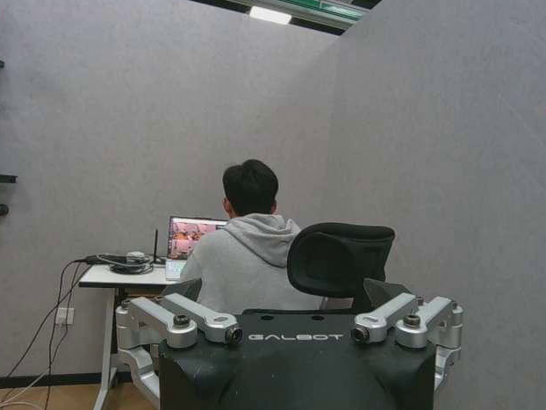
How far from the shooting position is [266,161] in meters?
2.038

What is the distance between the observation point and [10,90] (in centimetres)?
166.8

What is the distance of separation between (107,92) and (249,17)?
0.890m

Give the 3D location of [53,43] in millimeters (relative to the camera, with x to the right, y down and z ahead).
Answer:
(-1103, -815, 1704)

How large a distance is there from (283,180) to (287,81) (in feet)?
1.940

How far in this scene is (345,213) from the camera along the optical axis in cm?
187.4

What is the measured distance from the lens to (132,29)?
1798 mm

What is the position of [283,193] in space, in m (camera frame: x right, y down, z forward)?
(0.066, -0.069, 2.097)

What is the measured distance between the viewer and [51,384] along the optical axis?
70.94 inches

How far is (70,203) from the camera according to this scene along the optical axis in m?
1.781

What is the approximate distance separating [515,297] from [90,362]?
1992 mm

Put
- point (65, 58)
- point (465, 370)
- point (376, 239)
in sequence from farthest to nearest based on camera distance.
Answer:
point (65, 58) > point (465, 370) > point (376, 239)

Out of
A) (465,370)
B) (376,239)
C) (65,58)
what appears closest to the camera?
(376,239)

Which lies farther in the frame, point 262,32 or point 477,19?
point 262,32

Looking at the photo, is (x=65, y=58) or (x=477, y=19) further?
(x=65, y=58)

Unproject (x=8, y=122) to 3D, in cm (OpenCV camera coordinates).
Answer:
(-131.6, -41.1, 167.7)

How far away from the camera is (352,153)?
1.855 metres

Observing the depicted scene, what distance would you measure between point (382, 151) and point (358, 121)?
310 mm

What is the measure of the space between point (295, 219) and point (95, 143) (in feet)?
3.936

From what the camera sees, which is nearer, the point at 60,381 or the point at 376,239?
the point at 376,239

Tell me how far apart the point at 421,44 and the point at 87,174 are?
5.577 feet

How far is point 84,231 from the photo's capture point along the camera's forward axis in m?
1.811

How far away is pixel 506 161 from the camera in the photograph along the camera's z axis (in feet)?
3.251
